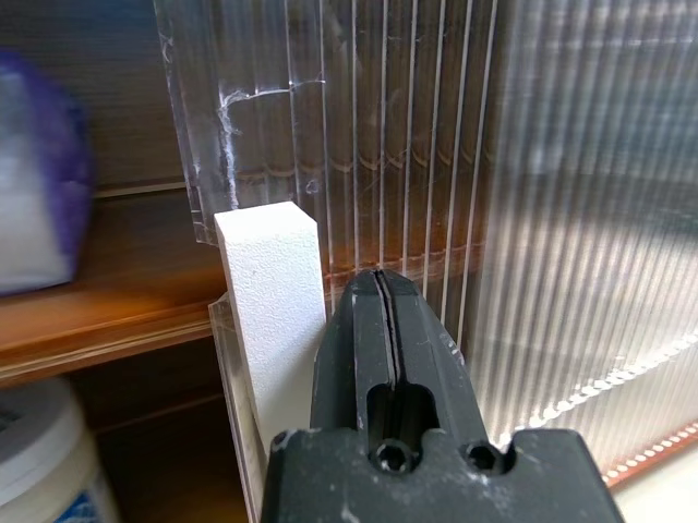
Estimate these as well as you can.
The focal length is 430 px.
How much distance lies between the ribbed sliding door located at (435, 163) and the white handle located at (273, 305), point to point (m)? 0.076 m
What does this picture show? A black gripper is up against a white textured bar on a clear ribbed panel, with wooden shelves behind it.
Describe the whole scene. A black gripper points towards clear ribbed panels in front of a wooden cabinet, next to a white textured bar fixed near the edge of one panel. The panel has a visible crack above the bar. On the shelves to the left are a blurry purple and white item and, lower down, a container with a white lid.
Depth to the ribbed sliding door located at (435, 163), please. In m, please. 0.137 m
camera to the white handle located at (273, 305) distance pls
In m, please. 0.091 m
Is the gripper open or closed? The gripper looks closed, with its fingers together.
